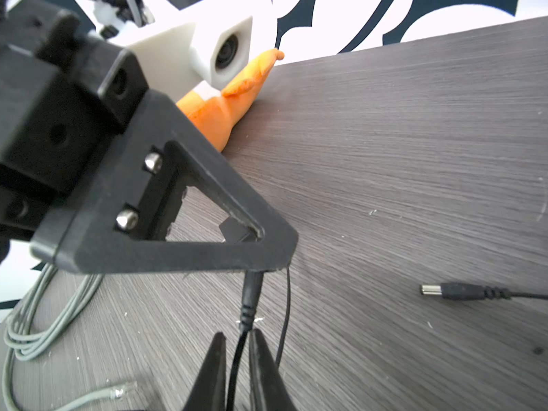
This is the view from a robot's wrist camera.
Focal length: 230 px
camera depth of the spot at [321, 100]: 30.6 centimeters
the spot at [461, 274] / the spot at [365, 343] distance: 6.7 centimeters
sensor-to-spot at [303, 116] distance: 30.5 centimeters
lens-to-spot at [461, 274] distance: 15.0 centimeters
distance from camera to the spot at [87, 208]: 6.4 centimeters
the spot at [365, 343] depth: 14.7 centimeters
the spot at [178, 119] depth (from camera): 8.2 centimeters
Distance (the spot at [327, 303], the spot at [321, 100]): 23.6 centimeters
